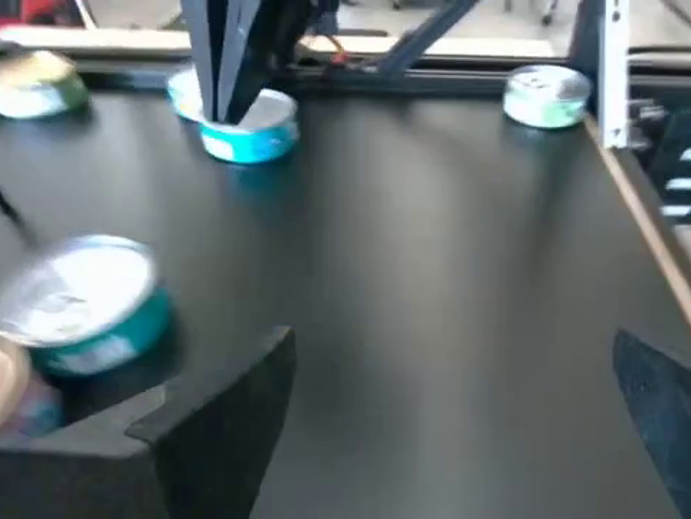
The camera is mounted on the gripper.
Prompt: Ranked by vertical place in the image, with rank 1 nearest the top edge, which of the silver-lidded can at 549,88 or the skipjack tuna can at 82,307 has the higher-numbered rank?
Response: the skipjack tuna can

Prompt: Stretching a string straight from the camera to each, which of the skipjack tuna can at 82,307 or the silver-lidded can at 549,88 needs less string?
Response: the skipjack tuna can

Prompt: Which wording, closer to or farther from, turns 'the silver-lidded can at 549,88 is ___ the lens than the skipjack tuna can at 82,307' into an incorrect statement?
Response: closer to

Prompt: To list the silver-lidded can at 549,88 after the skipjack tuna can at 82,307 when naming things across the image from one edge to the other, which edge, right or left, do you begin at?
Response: left

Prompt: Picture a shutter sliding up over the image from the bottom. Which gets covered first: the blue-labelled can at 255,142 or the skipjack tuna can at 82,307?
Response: the skipjack tuna can

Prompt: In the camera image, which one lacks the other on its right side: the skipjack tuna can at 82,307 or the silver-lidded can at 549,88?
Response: the silver-lidded can

